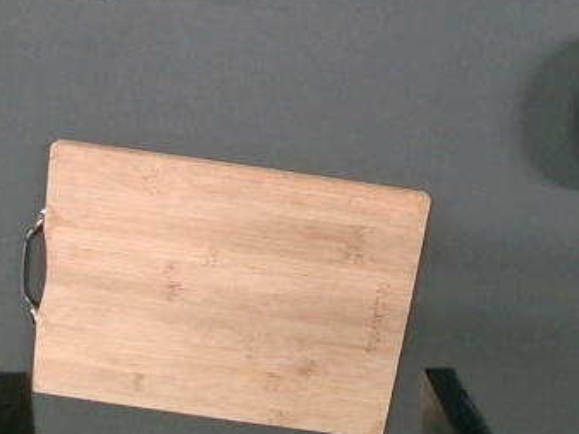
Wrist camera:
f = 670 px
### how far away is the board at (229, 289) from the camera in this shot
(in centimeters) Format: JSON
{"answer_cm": 60.0}

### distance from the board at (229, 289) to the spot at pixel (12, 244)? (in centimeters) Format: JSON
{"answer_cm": 20.0}

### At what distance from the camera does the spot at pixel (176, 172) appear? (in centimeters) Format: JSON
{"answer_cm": 56.9}

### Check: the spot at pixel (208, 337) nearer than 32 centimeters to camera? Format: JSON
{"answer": false}

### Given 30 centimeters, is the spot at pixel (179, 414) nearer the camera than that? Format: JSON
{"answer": false}

